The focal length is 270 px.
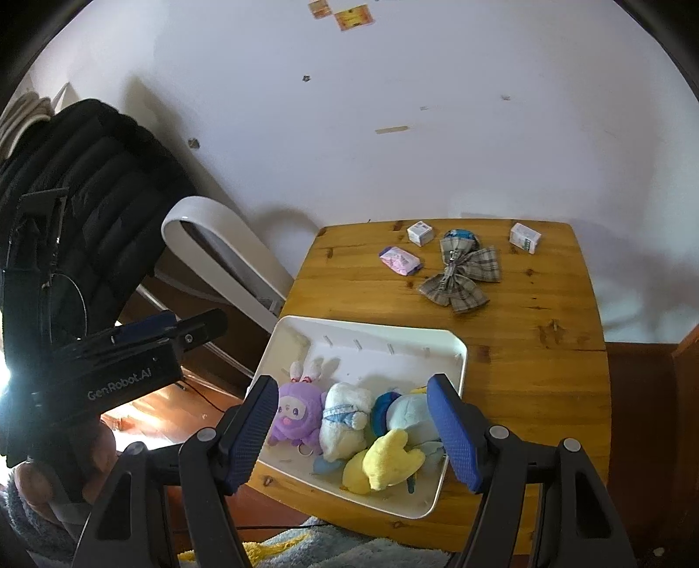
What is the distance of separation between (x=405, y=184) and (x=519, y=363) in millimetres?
385

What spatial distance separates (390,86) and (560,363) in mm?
506

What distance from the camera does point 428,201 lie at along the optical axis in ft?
1.684

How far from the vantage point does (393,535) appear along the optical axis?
265mm

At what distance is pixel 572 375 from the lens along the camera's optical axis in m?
0.294

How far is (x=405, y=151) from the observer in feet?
1.423

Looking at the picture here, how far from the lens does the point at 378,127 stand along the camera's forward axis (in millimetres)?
404

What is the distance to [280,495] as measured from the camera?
0.324m

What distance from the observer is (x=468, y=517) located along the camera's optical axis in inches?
9.92

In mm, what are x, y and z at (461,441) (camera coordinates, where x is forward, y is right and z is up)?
(76, 39, -43)

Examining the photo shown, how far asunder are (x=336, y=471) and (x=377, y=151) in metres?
0.529

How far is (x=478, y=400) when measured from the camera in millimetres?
332

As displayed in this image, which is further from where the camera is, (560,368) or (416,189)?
(416,189)

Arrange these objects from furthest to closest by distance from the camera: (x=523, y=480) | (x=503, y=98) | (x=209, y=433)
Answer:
(x=503, y=98), (x=209, y=433), (x=523, y=480)

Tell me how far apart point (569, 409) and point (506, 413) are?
102 mm

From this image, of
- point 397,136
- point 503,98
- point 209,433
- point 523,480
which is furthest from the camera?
point 397,136

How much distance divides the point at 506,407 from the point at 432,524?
18.8 cm

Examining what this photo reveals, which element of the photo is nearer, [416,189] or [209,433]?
[209,433]

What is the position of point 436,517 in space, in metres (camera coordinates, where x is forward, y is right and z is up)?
(0.265, 0.120, -0.267)

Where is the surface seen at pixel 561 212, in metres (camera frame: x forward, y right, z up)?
(0.390, 0.431, 0.193)

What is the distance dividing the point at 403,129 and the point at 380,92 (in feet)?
0.261

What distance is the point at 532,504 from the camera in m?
0.216

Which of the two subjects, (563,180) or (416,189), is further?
(416,189)
